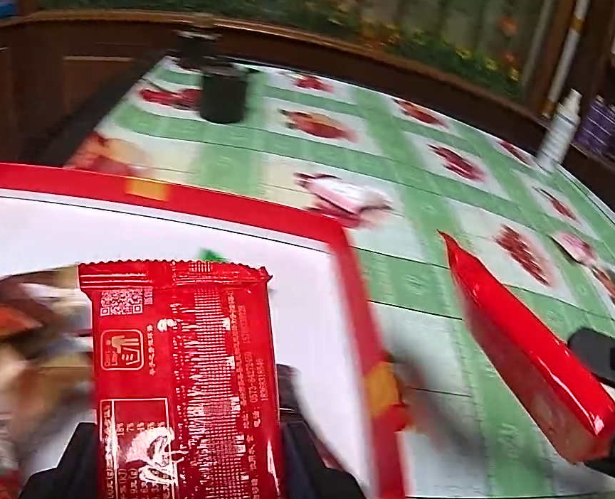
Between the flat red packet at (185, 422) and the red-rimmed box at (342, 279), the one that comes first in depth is the flat red packet.
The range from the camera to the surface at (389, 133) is 598 millimetres.
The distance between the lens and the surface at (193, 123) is 457 millimetres.
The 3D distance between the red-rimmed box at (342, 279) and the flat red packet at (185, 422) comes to 183 millimetres.
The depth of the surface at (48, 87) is 1230 millimetres.
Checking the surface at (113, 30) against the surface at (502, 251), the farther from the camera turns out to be the surface at (113, 30).
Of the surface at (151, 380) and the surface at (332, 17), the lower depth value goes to the surface at (151, 380).
